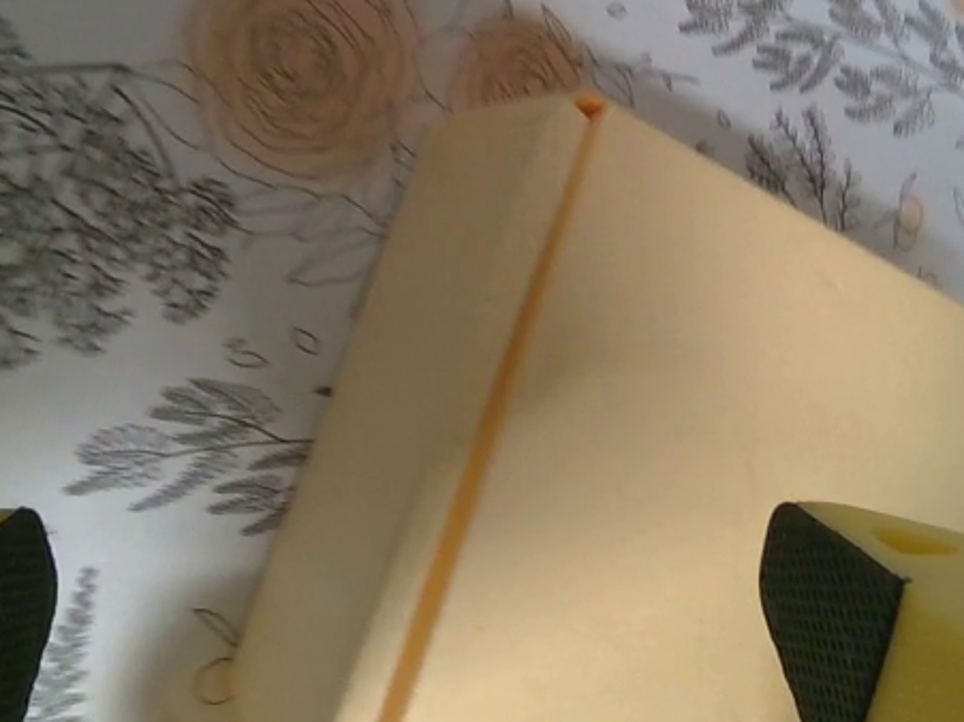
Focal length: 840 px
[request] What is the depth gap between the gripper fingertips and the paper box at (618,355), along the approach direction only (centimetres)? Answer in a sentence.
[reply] In the gripper's forward direction, the gap from the tips to the paper box at (618,355) measures 2.9 centimetres.
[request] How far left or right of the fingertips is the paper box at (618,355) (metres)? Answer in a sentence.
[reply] The left/right displacement of the paper box at (618,355) relative to the tool tip is 0.030 metres right.
